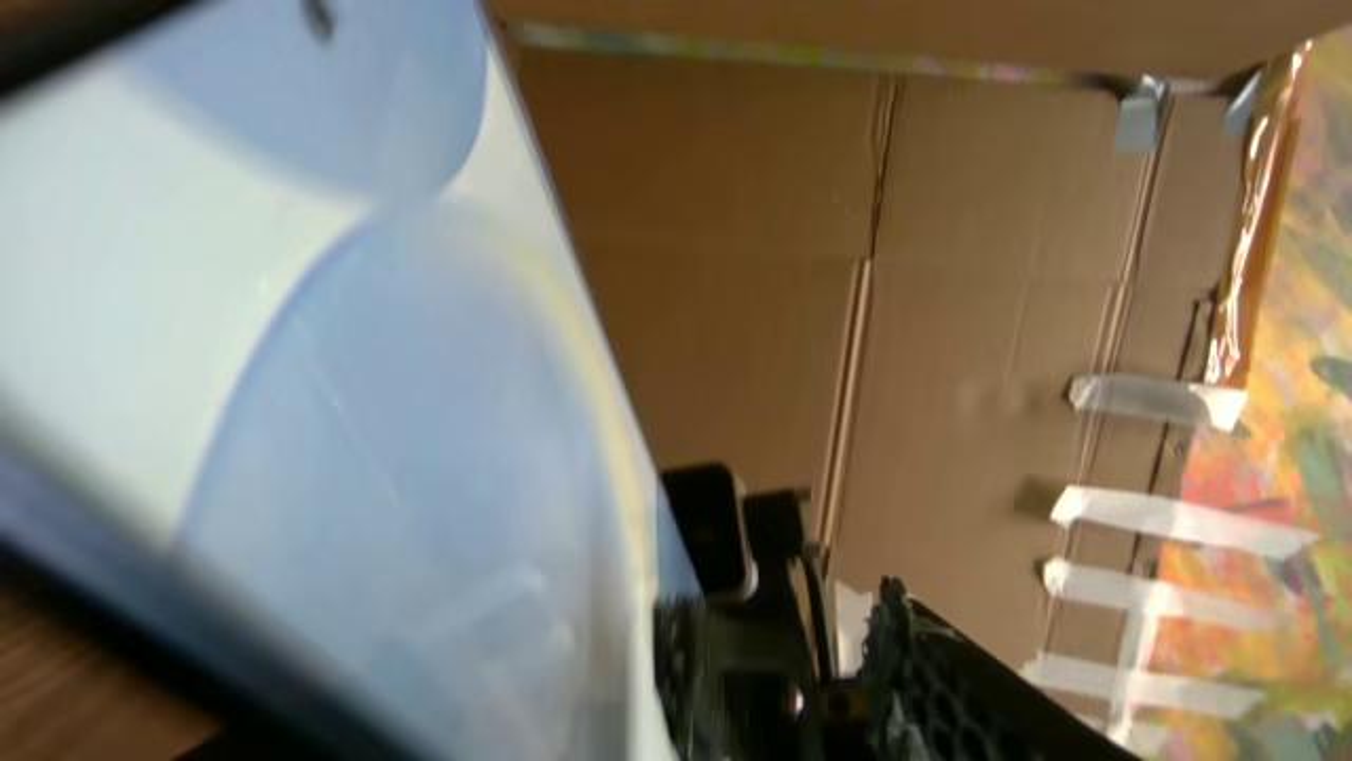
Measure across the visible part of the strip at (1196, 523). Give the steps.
Physical size ≈ 31.8 cm
Opposite edges: (1057, 502), (1310, 541)
Size in the image = √((1310 − 1057)² + (541 − 502)²) = 256 px
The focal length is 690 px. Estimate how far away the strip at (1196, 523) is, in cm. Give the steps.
Distance from the camera = focal length × physical size / size in the image = 690 × 31.8 / 256 = 85.7 cm
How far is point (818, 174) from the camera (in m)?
0.832
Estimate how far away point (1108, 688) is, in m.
0.933
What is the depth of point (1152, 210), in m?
0.805
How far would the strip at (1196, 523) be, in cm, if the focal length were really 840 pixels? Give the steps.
Distance from the camera = focal length × physical size / size in the image = 840 × 31.8 / 256 = 104.3 cm
